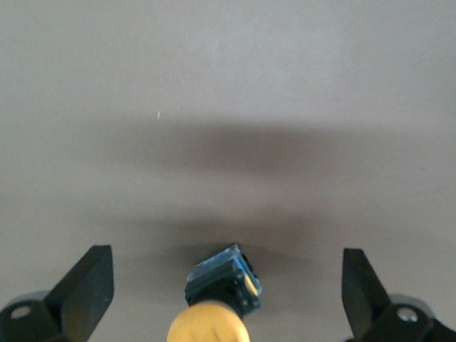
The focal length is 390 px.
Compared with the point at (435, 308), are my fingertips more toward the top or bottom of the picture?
The fingertips are closer to the top edge than the point at (435, 308).
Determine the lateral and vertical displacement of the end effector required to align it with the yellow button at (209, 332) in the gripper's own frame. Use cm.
The gripper should go 1.1 centimetres left and 4.0 centimetres down.
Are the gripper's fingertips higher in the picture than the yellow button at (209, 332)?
Yes.
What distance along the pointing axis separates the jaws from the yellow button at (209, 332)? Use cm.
0.9 centimetres.
